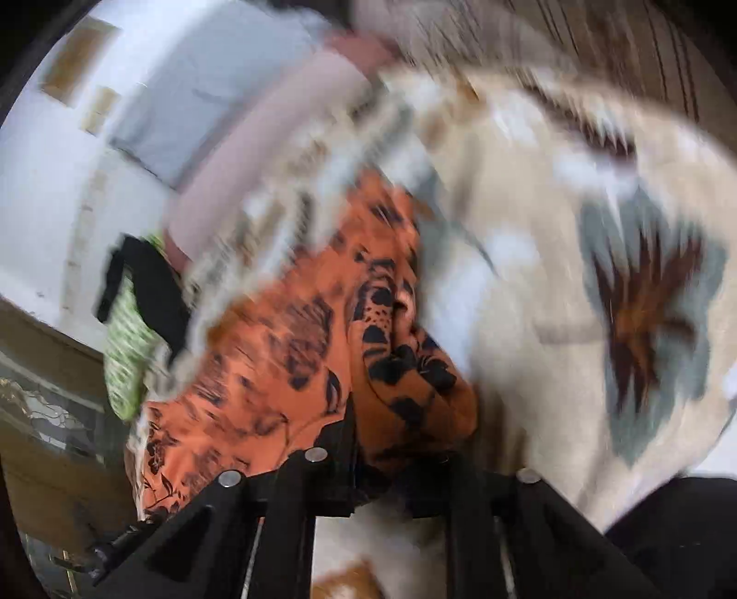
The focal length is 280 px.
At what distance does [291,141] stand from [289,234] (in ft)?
0.999

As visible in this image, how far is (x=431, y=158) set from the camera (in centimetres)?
22.4

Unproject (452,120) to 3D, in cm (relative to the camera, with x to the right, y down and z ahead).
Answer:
(7.9, -20.4, 22.1)

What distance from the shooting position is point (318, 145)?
45.2 cm

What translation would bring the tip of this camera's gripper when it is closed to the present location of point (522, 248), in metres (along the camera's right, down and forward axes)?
(0.083, -0.079, 0.011)

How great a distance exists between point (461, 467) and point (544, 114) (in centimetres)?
26.2

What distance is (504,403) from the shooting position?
0.389 feet

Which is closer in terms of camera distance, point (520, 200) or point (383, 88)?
point (520, 200)

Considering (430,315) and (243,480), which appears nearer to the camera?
(243,480)

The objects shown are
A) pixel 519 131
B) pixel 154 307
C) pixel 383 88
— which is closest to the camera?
pixel 519 131

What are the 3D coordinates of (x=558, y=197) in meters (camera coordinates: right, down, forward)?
(0.111, -0.076, 0.131)

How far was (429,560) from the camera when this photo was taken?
4.12 inches

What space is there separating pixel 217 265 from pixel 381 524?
586mm

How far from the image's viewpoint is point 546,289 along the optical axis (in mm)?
124

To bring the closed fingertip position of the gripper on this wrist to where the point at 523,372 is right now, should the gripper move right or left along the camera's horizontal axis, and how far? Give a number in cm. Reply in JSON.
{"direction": "right", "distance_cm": 6.9}

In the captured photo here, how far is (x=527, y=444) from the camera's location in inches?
4.10

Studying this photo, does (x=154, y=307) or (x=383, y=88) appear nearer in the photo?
(x=383, y=88)

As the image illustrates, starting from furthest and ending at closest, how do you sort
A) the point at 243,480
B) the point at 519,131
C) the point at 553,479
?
the point at 519,131 → the point at 553,479 → the point at 243,480

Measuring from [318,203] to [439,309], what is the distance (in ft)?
0.860

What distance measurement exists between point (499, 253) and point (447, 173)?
9.7 centimetres

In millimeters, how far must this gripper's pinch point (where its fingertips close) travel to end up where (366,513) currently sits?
76

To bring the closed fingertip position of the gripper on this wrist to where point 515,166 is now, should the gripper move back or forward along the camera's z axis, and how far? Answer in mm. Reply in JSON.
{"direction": "forward", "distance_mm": 28}

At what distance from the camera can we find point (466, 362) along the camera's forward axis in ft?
0.459

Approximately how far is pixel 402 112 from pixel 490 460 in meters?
0.410

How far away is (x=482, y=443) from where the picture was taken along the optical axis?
0.384 feet

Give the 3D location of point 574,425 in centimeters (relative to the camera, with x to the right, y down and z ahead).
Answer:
(8.7, 4.4, 9.4)

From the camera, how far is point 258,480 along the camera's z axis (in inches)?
2.79
